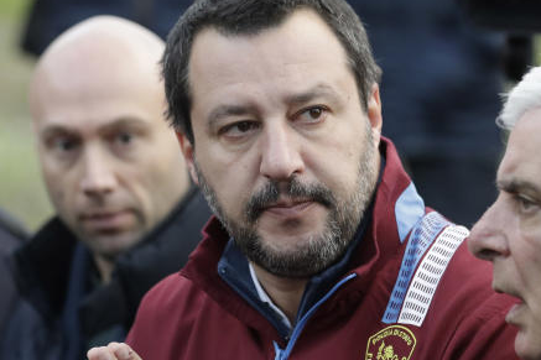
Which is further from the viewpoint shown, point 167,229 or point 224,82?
point 167,229

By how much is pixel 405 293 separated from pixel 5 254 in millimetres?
3438

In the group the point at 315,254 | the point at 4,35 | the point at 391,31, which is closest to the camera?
the point at 315,254

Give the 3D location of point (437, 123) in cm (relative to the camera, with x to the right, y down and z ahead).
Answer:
(66, -23, 1245)

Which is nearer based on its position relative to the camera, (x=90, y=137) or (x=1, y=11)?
(x=90, y=137)

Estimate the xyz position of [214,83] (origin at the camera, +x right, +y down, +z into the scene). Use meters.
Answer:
(-0.10, -0.18, 5.87)

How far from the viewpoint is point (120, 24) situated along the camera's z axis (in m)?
8.31

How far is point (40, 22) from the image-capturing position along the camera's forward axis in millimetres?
12798

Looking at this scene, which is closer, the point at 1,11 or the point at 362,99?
the point at 362,99

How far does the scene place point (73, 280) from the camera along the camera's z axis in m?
7.74

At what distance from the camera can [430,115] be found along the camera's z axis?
12411mm

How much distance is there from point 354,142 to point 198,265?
0.37 metres

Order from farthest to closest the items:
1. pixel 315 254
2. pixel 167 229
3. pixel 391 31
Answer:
1. pixel 391 31
2. pixel 167 229
3. pixel 315 254

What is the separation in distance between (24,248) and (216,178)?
77.6 inches

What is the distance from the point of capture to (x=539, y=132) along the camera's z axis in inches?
190

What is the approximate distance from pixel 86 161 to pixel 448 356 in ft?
9.35

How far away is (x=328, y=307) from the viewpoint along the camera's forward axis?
17.9ft

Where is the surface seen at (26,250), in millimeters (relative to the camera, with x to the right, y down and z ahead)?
(-607, 176, 7799)

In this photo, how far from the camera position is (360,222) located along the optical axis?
564 cm

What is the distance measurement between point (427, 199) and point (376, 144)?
6.40 metres

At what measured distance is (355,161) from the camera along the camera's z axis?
5765 mm

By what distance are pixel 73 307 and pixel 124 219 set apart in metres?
0.30

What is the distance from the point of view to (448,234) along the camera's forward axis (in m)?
5.62
